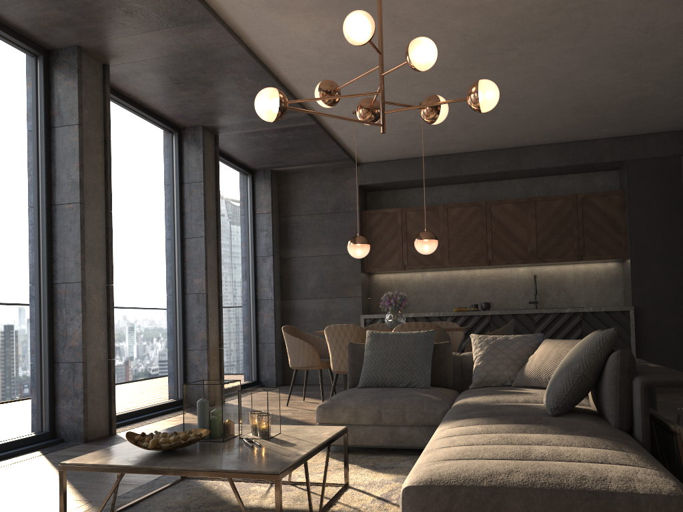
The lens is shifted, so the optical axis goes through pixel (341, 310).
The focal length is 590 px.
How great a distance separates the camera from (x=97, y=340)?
4.62 meters

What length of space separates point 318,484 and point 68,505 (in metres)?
1.20

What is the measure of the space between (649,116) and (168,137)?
529 cm

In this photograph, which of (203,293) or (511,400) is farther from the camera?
(203,293)

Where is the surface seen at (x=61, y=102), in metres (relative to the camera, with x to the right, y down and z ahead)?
(-2.14, -1.59, 4.50)

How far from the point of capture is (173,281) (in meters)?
6.20

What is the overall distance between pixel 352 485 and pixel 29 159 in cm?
340

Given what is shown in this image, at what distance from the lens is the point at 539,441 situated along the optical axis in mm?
2177

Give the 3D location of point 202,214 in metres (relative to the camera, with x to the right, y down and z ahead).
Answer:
(-1.49, -1.02, 6.29)

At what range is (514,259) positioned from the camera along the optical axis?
7716 millimetres

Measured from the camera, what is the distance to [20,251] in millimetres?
4250

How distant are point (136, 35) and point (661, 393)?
6039mm

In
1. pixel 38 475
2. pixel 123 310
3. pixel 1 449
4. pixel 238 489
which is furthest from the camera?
pixel 123 310

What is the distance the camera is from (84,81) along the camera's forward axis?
15.0ft

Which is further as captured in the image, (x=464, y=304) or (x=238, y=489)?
(x=464, y=304)

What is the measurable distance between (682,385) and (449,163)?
231 inches

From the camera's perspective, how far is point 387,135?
696 centimetres

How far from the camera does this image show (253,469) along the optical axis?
2.13 meters

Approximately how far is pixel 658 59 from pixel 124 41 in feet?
14.6

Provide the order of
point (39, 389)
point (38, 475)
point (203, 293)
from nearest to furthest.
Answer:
point (38, 475) < point (39, 389) < point (203, 293)

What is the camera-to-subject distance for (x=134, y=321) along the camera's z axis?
5.53 meters

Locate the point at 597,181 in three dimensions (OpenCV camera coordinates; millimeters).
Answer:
(3388, -1696, 7783)

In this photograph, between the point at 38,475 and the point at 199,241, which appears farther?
the point at 199,241
